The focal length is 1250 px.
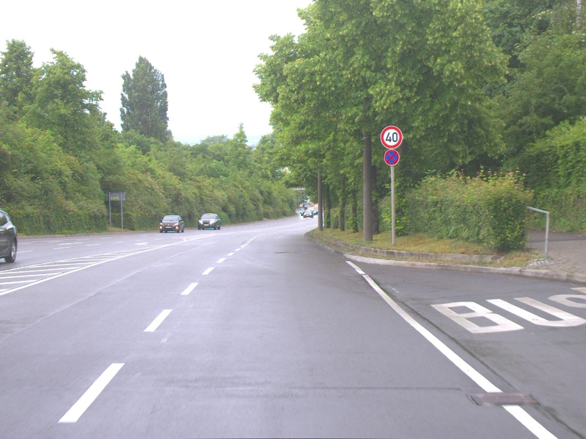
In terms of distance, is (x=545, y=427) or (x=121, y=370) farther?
(x=121, y=370)

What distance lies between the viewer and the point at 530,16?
43.1m

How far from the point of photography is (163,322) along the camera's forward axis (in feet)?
52.1

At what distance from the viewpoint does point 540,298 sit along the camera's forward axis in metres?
18.3

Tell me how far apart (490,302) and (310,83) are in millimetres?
17142

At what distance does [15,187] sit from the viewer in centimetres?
7227

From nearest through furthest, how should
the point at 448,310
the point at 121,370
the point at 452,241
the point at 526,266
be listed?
the point at 121,370 < the point at 448,310 < the point at 526,266 < the point at 452,241

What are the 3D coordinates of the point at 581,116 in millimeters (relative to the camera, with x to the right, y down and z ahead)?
(8874, -3156, 38676)

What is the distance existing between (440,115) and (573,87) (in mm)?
6020

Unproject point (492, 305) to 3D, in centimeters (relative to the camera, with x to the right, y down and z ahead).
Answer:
(280, 121, 1765)

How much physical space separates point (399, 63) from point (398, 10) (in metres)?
1.79

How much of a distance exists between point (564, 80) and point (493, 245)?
1501 cm

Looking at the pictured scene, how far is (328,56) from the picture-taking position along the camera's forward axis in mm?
36575

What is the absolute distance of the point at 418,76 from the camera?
1357 inches

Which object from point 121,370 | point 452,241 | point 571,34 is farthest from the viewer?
point 571,34

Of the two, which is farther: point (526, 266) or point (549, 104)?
point (549, 104)

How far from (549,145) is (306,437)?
30.0 meters

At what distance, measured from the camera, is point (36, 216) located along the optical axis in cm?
7087

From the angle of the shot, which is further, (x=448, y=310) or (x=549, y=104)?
(x=549, y=104)

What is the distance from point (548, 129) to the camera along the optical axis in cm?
3884

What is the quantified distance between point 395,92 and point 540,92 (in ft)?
21.4

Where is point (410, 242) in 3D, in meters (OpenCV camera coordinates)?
(3.21, 0.62, 34.35)

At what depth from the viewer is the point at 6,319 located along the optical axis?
1607 centimetres
